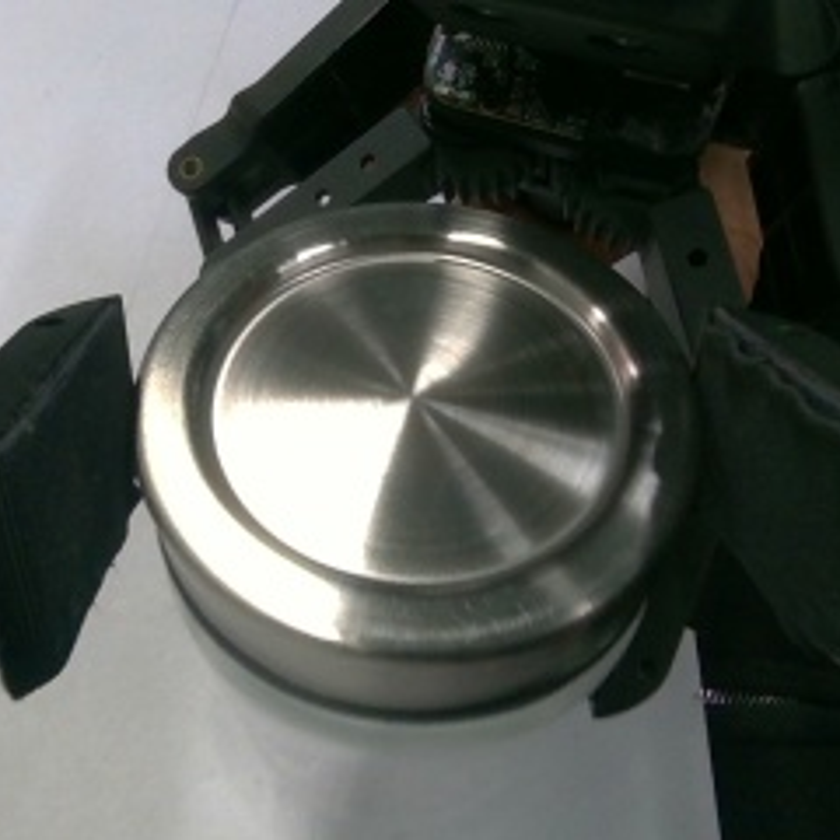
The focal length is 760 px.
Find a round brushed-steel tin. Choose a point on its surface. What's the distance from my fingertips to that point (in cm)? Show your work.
Where the fingertips would meet: pixel (397, 387), depth ≈ 10.8 cm
Round brushed-steel tin: pixel (418, 418), depth ≈ 9.9 cm
Forward = object depth − fingertip depth = 9.9 − 10.8 = -0.9 cm
Right of the fingertips ≈ 0.2 cm
Down from the fingertips ≈ 0.4 cm
Distance = √(forward² + right² + down²) = √((-0.9)² + 0.2² + 0.4²) = 1.0 cm
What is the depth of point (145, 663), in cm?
21.9
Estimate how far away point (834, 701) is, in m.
0.222
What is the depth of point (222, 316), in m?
0.108
